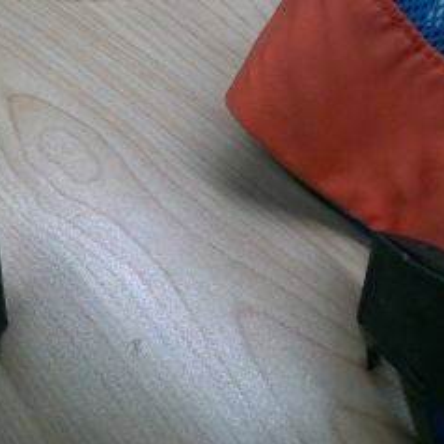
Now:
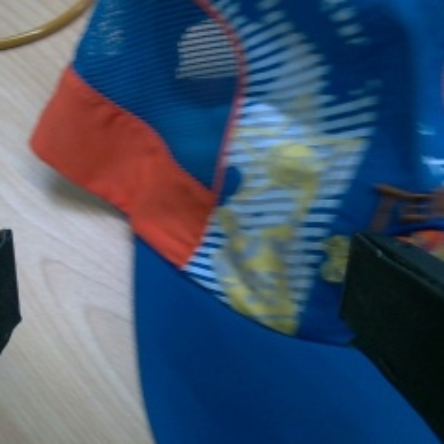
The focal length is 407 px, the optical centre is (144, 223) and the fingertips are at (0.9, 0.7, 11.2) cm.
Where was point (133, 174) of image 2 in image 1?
[411, 165]
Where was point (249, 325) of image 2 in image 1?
out of view
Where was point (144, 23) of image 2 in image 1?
out of view
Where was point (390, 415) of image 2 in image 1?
out of view
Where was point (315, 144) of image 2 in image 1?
out of view
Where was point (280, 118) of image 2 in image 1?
out of view
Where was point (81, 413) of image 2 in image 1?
out of view
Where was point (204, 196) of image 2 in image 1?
out of view
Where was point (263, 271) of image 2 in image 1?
out of view
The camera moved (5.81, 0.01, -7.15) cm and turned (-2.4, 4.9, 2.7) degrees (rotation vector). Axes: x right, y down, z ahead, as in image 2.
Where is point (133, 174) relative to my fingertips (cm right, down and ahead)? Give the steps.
Same point in image 1: (411, 165)
Lens distortion: small
Without the rotation = (411, 165) rotated by (2.4, -4.9, -2.7) degrees = (362, 140)
Shift in x = 362 − 133 = 229 px
Pixels from centre = 362 − 144 = 218 px
Depth = (focal length × move right − pixels from centre × move ahead) ÷ shift = (407 × 5.81 − 218 × (-7.15)) ÷ 229 = (2364.67 − (-1558.7)) ÷ 229 = 3923.37 ÷ 229 = 17.1 cm
Right of the camera = (x − centre x) × depth ÷ focal length = (133 − 144) × 17.1 ÷ 407 = -0.5 cm
Down from the camera = (y − centre y) × depth ÷ focal length = (174 − 223) × 17.1 ÷ 407 = -2.1 cm
Offset = (right, down, depth) − fingertips = (-0.5, -2.1, 17.1) − (0.9, 0.7, 11.2) = (-1.4, -2.8, 5.9) cm
If I closed now, would that point be between the fingertips? no
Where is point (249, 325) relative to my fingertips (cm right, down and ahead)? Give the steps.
Same point in image 1: out of view, so can't triangulate
Depth ≈ 13.8 cm
Right of the camera = (x − centre x) × depth ÷ focal length = (249 − 144) × 13.8 ÷ 407 = 3.6 cm
Down from the camera = (y − centre y) × depth ÷ focal length = (325 − 223) × 13.8 ÷ 407 = 3.5 cm
Offset = (right, down, depth) − fingertips = (3.6, 3.5, 13.8) − (0.9, 0.7, 11.2) = (2.7, 2.8, 2.6) cm
If I closed now, would that point be between the fingertips? no
